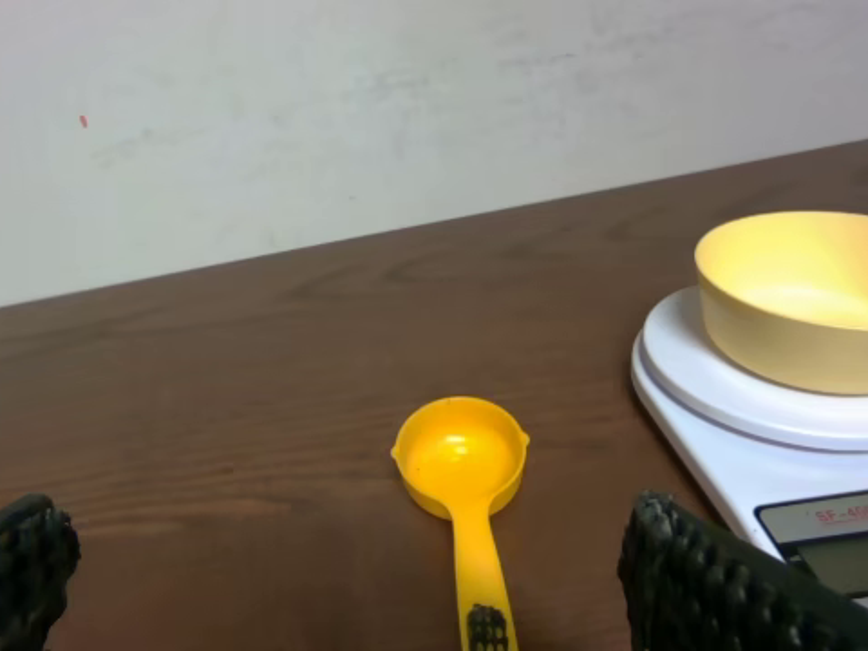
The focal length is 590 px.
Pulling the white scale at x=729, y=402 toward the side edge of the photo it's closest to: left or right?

Right

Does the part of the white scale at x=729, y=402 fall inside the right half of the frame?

Yes

